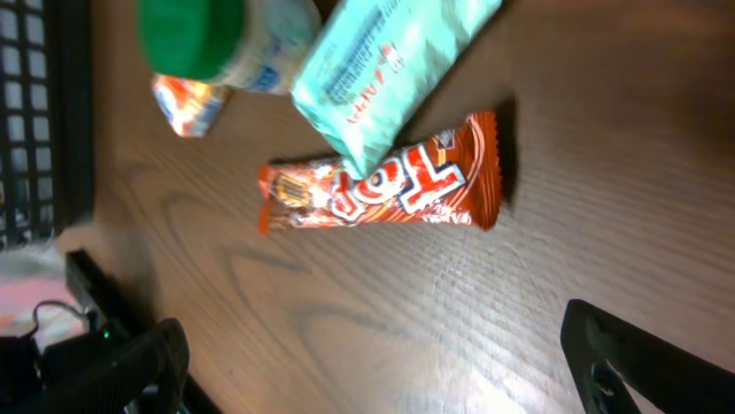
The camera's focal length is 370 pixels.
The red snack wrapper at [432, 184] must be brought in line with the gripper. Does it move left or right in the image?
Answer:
left
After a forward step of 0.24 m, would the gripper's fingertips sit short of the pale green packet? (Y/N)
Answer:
N.
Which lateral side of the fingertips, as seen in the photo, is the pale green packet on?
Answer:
right
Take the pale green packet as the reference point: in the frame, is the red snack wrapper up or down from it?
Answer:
down
